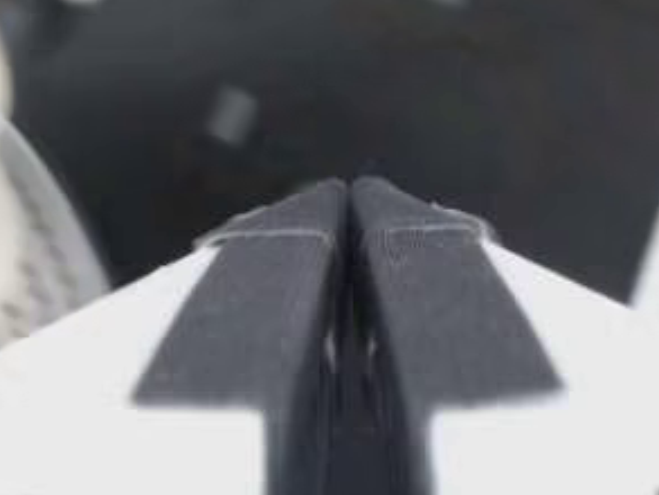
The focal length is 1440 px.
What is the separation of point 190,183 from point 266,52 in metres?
0.05

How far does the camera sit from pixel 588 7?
49.3cm

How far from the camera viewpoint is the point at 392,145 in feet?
1.56

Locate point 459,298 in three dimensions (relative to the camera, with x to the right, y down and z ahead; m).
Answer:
(0.008, 0.003, 0.087)

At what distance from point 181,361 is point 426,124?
0.41m

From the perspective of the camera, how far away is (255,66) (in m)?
0.49

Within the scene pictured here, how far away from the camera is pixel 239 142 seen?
18.84 inches

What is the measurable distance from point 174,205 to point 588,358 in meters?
0.40

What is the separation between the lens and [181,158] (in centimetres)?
47.7

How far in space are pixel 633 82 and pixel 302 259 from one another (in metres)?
0.40

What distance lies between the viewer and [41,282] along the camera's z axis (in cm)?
42.8

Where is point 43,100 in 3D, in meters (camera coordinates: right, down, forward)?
(-0.096, -0.050, 0.485)

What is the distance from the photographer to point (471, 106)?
481mm

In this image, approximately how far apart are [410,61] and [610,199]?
82 millimetres

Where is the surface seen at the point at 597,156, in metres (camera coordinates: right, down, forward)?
(0.089, -0.030, 0.474)

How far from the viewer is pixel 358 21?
1.617ft

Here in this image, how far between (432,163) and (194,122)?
0.266 feet

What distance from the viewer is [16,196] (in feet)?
1.42
